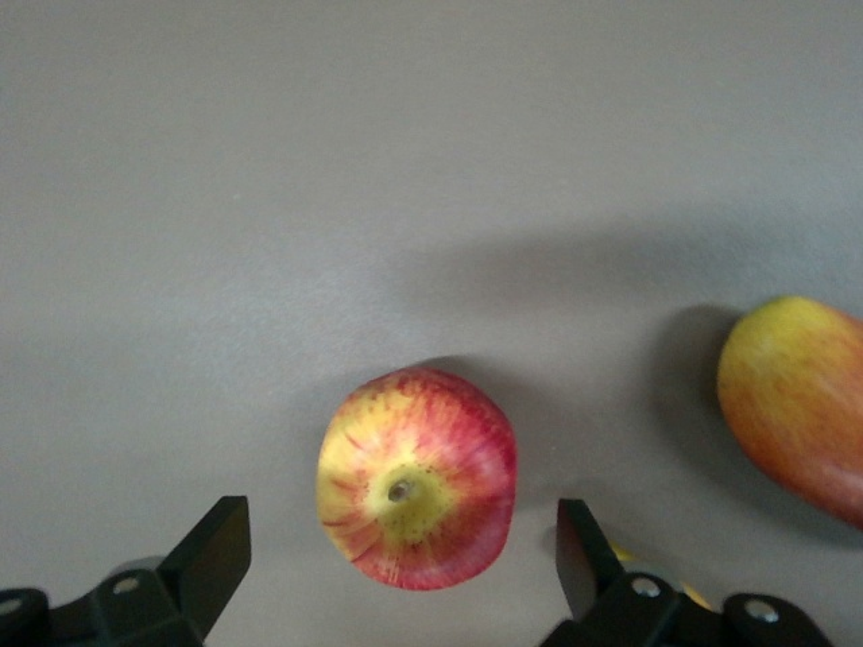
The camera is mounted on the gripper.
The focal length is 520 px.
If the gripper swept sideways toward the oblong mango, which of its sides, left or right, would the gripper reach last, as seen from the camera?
right
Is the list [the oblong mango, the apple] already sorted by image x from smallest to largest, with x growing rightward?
no
